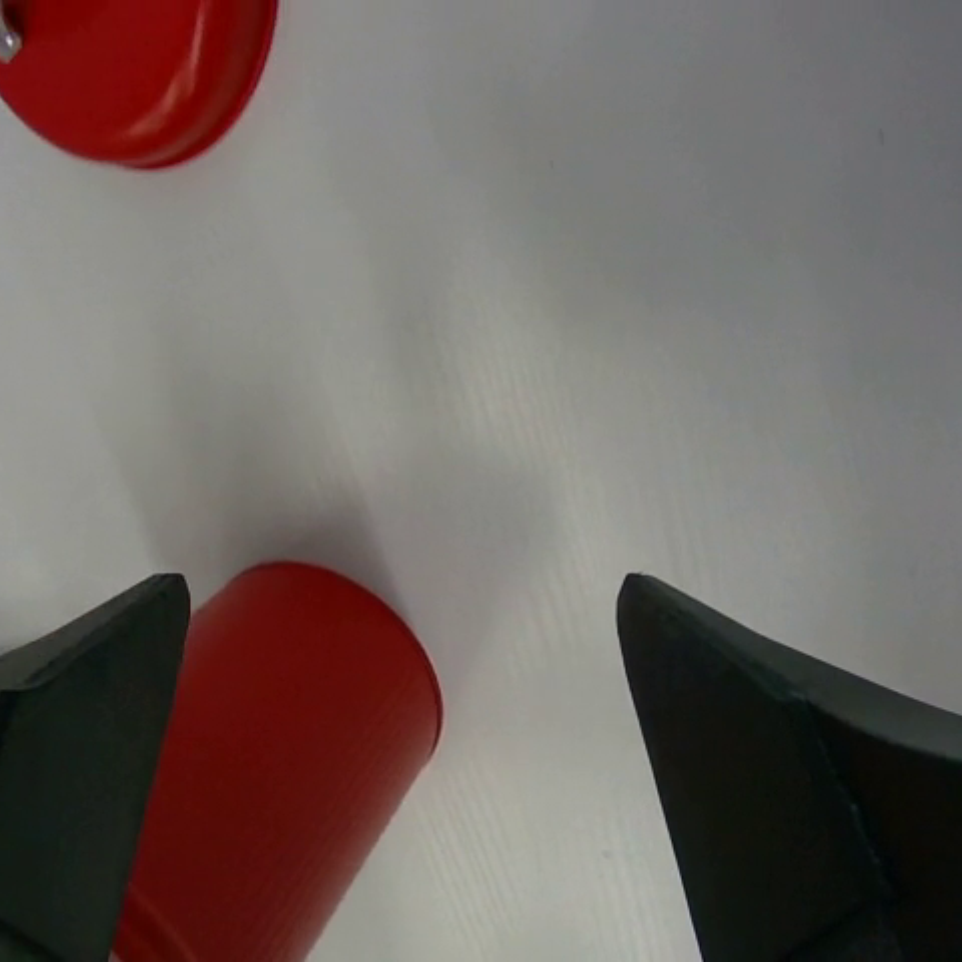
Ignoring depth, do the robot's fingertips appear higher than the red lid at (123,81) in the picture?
no

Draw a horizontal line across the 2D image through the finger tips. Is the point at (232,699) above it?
no

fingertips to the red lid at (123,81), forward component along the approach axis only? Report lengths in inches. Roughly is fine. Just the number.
6

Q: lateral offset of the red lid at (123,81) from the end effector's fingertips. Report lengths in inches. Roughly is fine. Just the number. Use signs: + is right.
-3

